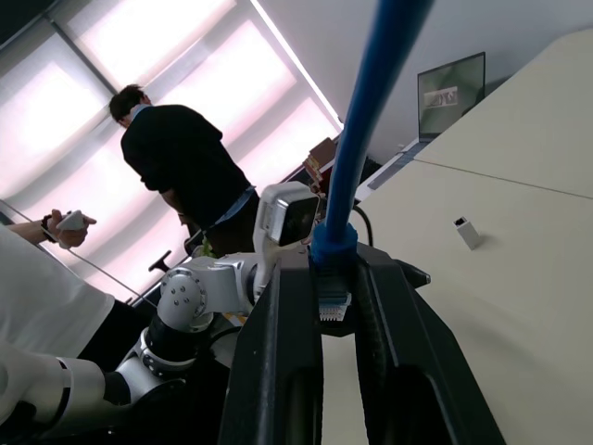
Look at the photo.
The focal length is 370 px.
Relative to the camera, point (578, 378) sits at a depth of twenty-four centimetres.
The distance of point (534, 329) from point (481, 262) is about ten centimetres.
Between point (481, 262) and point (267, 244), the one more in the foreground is point (267, 244).
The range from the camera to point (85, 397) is thirty-two centimetres.
